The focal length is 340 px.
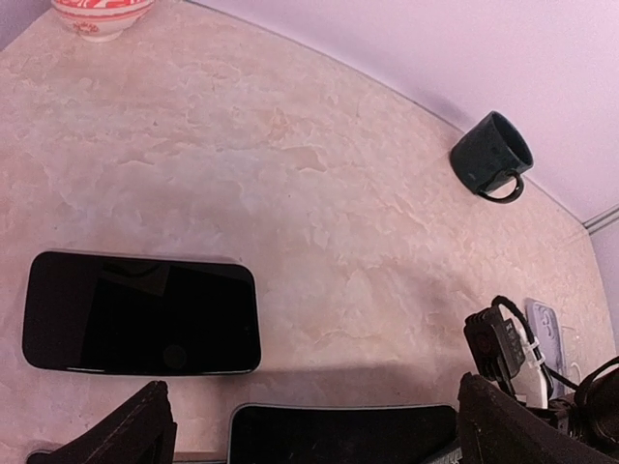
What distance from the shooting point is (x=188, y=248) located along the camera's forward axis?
0.220m

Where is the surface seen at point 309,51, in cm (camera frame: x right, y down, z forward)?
(-0.2, -23.1, 39.5)

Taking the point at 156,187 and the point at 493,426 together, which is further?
the point at 156,187

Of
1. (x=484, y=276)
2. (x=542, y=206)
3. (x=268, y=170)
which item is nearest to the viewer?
(x=268, y=170)

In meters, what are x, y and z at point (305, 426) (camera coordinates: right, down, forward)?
(-0.003, 0.117, 0.183)

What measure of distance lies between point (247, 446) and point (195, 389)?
0.046 m

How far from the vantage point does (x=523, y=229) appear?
45.9 centimetres

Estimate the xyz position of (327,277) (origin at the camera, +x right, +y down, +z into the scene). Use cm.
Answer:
(1.3, 3.5, 26.0)

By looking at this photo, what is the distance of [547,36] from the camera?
34.6cm

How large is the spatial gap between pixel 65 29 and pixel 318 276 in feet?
1.167

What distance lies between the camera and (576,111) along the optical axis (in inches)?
17.42

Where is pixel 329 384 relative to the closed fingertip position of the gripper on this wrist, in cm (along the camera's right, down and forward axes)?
(1.2, 5.4, 12.7)

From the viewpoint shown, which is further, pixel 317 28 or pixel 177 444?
pixel 317 28

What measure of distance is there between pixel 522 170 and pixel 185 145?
0.381 meters

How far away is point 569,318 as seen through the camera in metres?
0.432

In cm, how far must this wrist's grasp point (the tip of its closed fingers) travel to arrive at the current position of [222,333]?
11.5

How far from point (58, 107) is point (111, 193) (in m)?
0.100

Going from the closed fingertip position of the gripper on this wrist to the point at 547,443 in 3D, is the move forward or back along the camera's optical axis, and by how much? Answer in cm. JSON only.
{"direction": "back", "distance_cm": 4.3}

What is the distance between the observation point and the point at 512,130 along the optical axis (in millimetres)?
401

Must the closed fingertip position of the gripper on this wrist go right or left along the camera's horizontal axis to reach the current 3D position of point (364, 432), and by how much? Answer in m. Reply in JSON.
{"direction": "right", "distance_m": 0.034}

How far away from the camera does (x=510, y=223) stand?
17.45 inches

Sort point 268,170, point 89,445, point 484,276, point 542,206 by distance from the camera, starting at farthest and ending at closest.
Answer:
1. point 542,206
2. point 484,276
3. point 268,170
4. point 89,445

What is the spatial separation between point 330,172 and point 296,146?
1.55 inches

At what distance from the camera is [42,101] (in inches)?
8.11

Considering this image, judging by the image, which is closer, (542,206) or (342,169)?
(342,169)

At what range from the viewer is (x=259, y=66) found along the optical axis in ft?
1.113

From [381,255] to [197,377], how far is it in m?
0.183
